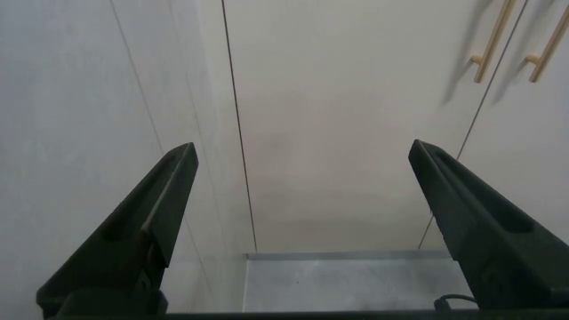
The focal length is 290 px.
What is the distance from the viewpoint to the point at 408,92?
0.45 m

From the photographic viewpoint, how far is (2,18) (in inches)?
4.64

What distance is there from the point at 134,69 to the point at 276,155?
32.8 cm

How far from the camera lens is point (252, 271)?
2.458ft

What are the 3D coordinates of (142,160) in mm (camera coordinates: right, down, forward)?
(-111, -2, 224)

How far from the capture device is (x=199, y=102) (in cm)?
36.9

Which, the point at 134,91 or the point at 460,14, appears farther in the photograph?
the point at 460,14

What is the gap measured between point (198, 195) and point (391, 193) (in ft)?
1.29

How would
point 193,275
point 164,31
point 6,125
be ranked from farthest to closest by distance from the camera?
point 193,275 > point 164,31 > point 6,125

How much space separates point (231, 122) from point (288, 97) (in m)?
0.10

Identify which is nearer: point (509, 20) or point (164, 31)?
point (164, 31)

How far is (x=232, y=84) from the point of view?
43.0 centimetres

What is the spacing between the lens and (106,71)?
180 mm

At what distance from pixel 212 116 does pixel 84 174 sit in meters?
0.28

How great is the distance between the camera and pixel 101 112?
6.94 inches

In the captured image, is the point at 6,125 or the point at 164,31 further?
the point at 164,31

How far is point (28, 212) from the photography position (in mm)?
132

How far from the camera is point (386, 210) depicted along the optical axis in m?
0.62

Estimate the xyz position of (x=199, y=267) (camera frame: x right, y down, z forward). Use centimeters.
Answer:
(-11.1, 13.4, 37.1)

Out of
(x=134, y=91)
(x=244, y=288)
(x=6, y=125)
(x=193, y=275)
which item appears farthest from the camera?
(x=244, y=288)

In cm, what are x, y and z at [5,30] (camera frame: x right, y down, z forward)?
(-11.7, -5.5, 11.9)

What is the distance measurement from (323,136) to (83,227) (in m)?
0.39

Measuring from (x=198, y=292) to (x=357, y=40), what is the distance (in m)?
0.40
